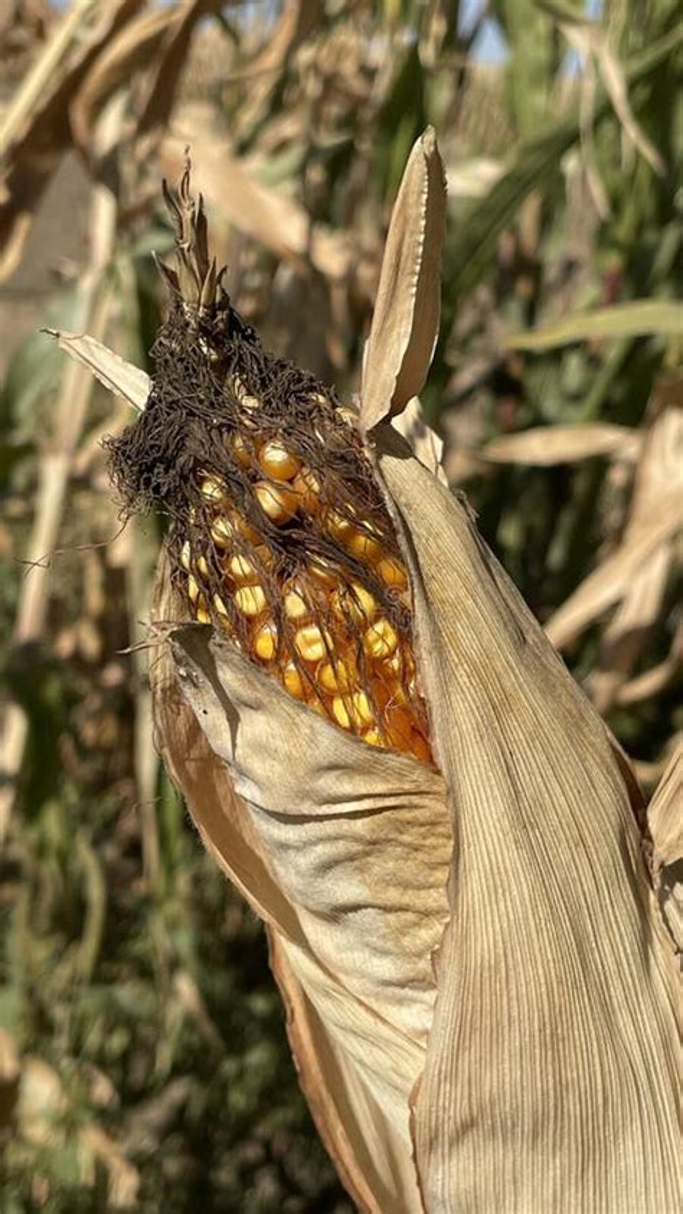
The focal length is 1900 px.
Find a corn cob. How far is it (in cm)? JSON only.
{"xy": [273, 510], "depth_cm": 34.2}
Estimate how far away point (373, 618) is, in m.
0.353
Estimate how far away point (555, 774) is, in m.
0.342
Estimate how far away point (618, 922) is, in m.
0.347
